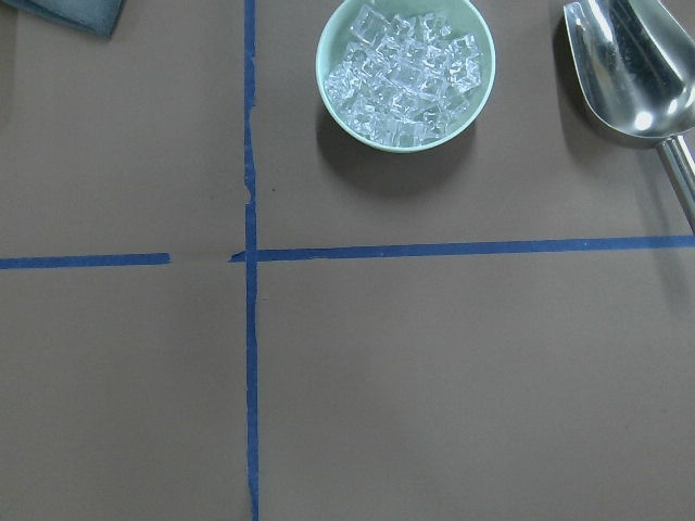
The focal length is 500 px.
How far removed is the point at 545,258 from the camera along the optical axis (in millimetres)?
420

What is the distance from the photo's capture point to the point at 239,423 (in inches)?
16.81

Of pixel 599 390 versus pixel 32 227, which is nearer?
pixel 599 390

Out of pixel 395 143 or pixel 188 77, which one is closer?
pixel 395 143

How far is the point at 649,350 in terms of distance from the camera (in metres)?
0.411

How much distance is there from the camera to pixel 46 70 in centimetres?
45.4

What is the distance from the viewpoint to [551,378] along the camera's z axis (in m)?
0.414

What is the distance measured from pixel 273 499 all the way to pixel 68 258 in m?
0.275

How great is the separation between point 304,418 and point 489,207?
23.7 cm

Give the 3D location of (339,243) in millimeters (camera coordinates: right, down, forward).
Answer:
(-8, -13, 431)

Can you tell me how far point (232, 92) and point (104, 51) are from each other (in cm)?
12.5

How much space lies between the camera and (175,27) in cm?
45.0

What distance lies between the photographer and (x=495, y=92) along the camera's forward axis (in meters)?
0.431

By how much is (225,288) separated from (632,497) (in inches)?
14.87

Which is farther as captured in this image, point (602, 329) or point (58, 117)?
point (58, 117)

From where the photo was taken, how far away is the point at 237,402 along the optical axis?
428 mm

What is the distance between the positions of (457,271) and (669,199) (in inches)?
7.28

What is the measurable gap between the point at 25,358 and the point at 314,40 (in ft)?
1.242

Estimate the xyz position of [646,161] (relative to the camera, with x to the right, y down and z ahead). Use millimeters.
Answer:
(249, -82, 419)

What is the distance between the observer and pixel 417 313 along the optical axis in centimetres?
42.3

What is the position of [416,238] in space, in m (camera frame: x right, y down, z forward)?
(0.057, -0.018, 0.427)
